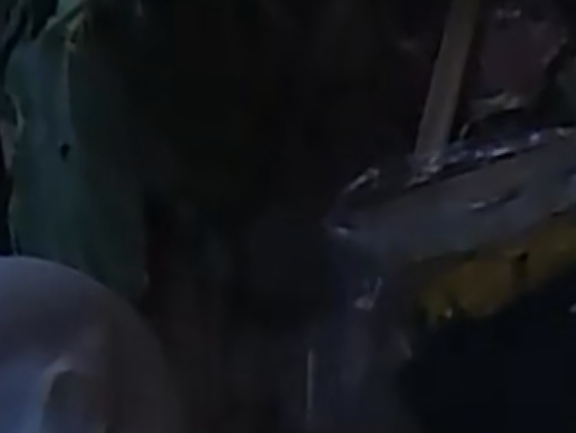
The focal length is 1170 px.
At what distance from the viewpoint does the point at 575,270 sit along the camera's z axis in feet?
2.432

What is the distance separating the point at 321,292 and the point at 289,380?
2.24 inches

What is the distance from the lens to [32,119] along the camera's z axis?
2.026 ft

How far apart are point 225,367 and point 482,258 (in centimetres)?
17.3

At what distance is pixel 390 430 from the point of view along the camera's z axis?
0.706 m

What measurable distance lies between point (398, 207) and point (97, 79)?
0.704 feet

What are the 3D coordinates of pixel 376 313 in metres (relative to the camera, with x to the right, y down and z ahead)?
(0.054, 0.060, 0.722)

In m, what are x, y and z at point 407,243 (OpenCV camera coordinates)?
(0.072, 0.016, 0.708)

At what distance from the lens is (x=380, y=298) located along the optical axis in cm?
71.8

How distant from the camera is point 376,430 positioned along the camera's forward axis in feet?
2.318

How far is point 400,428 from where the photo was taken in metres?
0.706

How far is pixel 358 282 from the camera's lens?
715 millimetres

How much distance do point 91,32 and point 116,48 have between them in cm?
4.0

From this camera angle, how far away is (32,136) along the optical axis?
0.618 metres

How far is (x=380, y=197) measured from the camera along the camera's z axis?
0.750 metres

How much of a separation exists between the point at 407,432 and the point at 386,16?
0.306 m

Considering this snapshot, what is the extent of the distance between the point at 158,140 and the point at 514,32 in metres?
0.296

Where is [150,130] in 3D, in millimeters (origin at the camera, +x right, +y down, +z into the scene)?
(-81, -51, 697)
